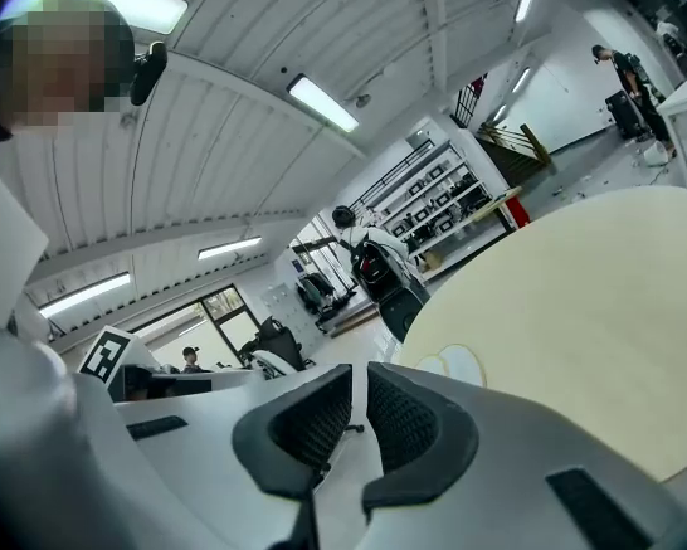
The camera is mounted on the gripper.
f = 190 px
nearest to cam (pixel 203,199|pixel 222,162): Pixel 222,162.
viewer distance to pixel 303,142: 2.4 meters.
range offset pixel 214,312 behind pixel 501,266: 3.5 meters.
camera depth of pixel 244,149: 1.9 meters.
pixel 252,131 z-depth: 1.7 meters.
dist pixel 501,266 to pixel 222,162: 2.7 meters.
